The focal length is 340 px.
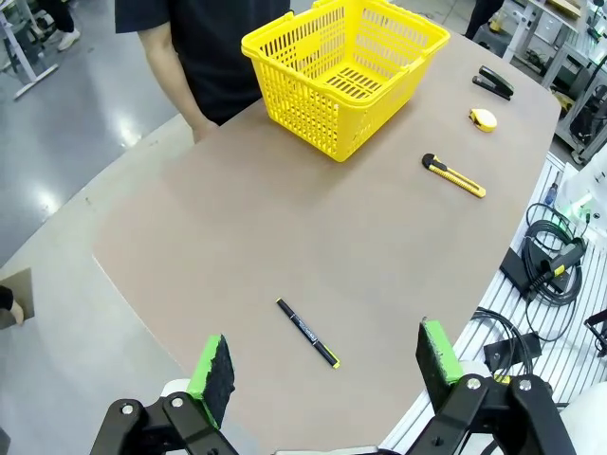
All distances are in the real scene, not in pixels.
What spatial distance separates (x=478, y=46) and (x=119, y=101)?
2.174m

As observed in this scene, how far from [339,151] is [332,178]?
0.177 ft

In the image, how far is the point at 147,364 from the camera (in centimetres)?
125.5

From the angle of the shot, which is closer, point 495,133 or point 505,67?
point 495,133

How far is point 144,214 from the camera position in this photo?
574mm

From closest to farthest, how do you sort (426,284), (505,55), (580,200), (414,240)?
(426,284), (414,240), (580,200), (505,55)

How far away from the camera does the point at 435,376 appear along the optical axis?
4.22 inches

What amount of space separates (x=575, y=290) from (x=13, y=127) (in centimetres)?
337.5

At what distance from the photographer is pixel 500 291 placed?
0.680 metres

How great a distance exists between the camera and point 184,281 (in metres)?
0.522

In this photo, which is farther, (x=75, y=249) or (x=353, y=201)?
(x=75, y=249)

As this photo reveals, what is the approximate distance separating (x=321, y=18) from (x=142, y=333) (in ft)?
4.381

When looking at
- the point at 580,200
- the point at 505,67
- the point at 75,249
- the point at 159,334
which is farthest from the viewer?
the point at 75,249

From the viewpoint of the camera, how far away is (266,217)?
579 millimetres

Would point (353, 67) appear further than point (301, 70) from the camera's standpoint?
Yes

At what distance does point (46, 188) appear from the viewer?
1673 millimetres

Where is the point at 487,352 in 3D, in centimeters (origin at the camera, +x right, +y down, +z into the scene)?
(38.3, 25.4, 60.7)

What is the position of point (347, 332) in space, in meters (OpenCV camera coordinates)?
(0.068, 0.154, 0.494)

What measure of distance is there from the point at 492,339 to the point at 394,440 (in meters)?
0.295

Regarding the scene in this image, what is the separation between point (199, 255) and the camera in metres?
0.543

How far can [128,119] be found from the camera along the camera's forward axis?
6.388ft

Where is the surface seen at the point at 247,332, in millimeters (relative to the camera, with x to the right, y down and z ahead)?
(-81, 153, 489)

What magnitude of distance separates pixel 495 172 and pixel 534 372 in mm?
453
